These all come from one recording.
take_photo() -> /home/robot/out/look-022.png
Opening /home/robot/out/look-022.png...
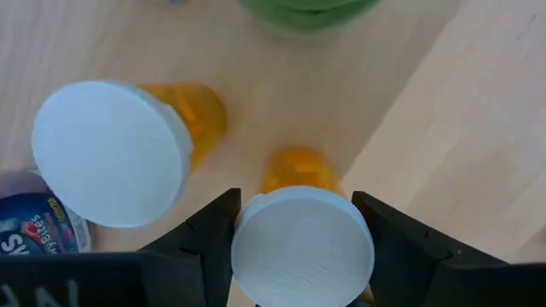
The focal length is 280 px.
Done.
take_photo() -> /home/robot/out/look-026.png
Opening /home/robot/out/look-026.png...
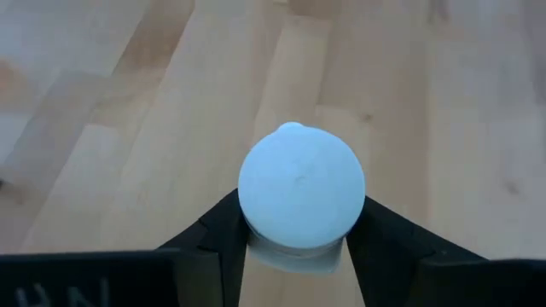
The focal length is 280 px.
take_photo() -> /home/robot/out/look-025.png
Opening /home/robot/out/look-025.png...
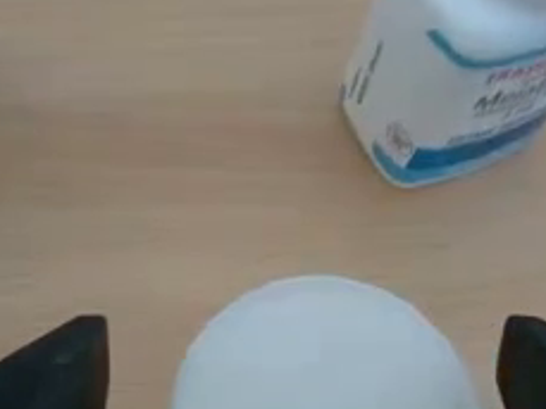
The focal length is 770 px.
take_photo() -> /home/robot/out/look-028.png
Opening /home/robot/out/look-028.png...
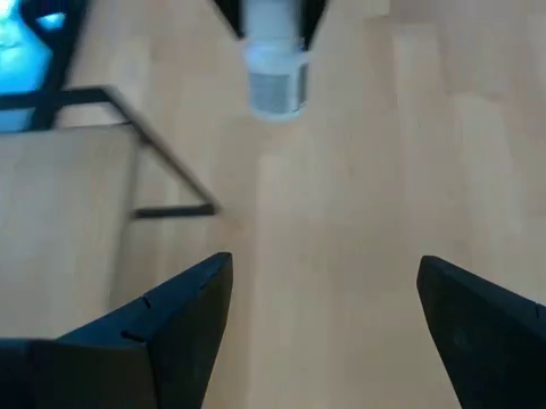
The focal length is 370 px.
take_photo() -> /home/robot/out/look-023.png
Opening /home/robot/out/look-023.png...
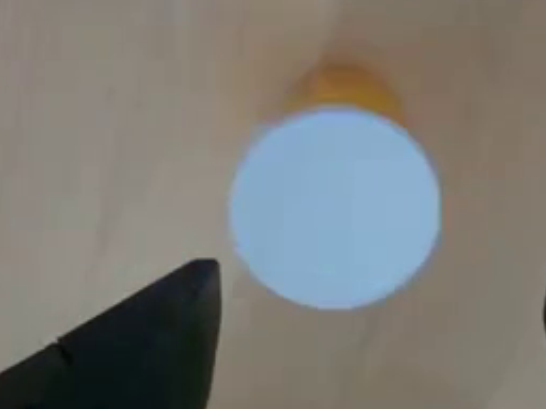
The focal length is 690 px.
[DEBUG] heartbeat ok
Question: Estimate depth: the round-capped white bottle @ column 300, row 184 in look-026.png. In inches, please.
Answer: 3.3

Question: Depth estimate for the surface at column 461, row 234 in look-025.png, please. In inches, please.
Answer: 7.8

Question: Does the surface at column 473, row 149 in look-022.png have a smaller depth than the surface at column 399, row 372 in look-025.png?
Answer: nope

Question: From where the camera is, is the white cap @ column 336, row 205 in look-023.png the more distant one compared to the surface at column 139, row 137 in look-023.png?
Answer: nope

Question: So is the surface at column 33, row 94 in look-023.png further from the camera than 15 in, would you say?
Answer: nope

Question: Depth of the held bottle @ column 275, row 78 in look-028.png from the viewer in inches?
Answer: 8.1

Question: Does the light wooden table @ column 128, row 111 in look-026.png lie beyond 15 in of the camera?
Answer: nope

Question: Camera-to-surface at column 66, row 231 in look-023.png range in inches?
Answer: 9.0

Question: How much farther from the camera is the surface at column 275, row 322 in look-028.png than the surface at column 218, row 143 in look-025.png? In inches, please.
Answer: 4.6

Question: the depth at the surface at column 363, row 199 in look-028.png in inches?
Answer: 13.5

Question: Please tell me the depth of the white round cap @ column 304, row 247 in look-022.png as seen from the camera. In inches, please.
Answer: 3.2

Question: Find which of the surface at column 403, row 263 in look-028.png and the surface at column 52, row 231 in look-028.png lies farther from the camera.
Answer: surface at column 403, row 263 in look-028.png

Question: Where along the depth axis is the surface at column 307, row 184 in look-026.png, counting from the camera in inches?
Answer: 3.3

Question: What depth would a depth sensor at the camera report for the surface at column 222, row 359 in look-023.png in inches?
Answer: 9.5

